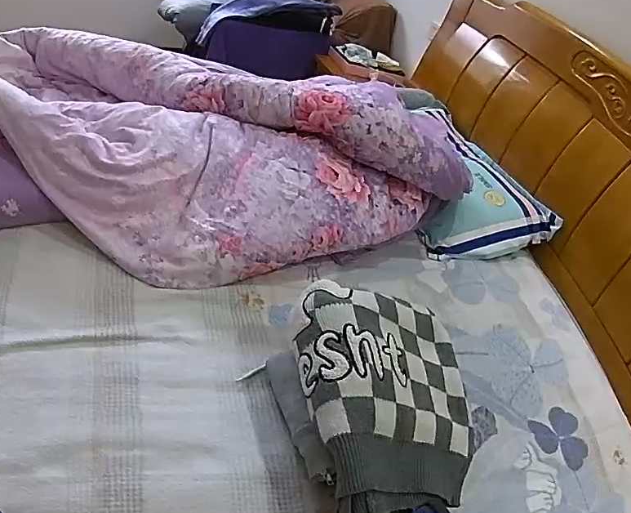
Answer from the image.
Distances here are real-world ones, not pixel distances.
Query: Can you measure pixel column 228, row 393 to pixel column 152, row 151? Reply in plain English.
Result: approx 19.3 inches
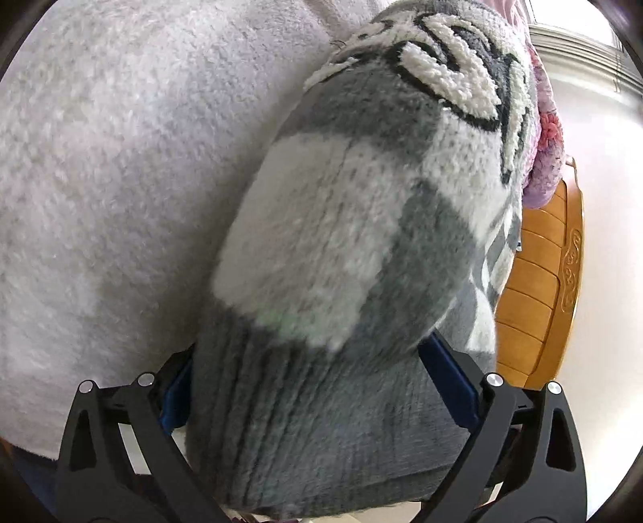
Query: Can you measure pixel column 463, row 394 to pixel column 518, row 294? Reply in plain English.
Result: approx 50.9 inches
